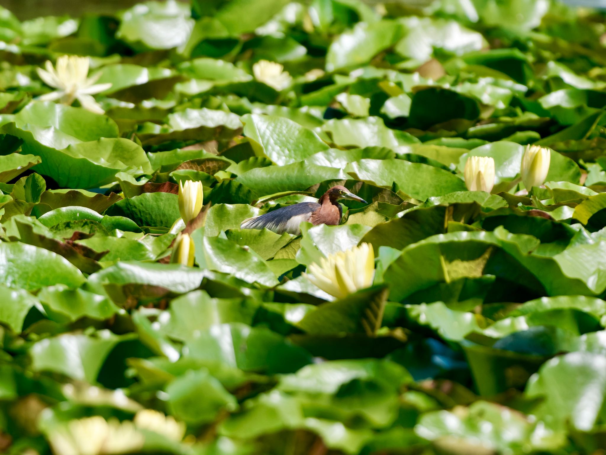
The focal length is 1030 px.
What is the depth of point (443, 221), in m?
2.482
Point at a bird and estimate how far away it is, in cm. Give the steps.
Pixel: (303, 213)
Opposite edges: (240, 227), (363, 199)
Apparent size = √((363 - 240)² + (227 - 199)²) = 126 px
Actual size ≈ 32.7 cm
Depth = focal length × actual size / apparent size = 1030 × 32.7 / 126 = 267.3 cm
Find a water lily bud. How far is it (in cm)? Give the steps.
Pixel: (344, 271)
Opposite edges: (311, 282), (374, 261)
Apparent size = √((374 - 311)² + (282 - 261)²) = 66 px
Actual size ≈ 14.4 cm
Depth = focal length × actual size / apparent size = 1030 × 14.4 / 66 = 224.7 cm
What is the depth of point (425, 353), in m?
2.108
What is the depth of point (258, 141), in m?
3.253
